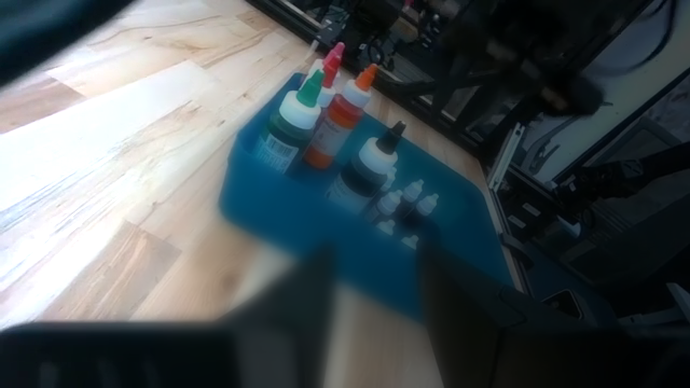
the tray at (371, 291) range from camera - 11.1 inches
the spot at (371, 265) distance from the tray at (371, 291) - 1.3 inches
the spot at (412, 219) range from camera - 15.5 inches
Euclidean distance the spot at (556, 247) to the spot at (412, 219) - 60.9 inches
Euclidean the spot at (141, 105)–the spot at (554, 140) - 115.3 inches
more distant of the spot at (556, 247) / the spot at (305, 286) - the spot at (556, 247)
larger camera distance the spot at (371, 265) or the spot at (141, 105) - the spot at (141, 105)
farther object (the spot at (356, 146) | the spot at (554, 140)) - the spot at (554, 140)
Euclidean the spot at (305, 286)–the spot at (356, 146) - 13.6 inches
